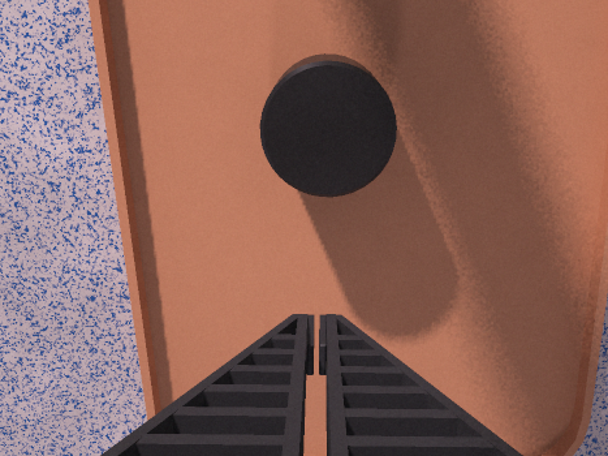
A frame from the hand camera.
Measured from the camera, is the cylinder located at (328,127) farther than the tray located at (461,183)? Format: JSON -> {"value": false}
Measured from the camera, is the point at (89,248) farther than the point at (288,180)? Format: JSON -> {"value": true}
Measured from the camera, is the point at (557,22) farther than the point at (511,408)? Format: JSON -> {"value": false}
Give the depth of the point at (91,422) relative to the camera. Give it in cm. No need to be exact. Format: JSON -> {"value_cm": 29}
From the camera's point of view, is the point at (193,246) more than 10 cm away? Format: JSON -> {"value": true}
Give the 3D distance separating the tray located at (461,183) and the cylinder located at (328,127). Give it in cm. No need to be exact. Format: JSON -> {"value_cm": 7}
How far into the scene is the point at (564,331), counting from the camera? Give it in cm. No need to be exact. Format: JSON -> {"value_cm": 27}
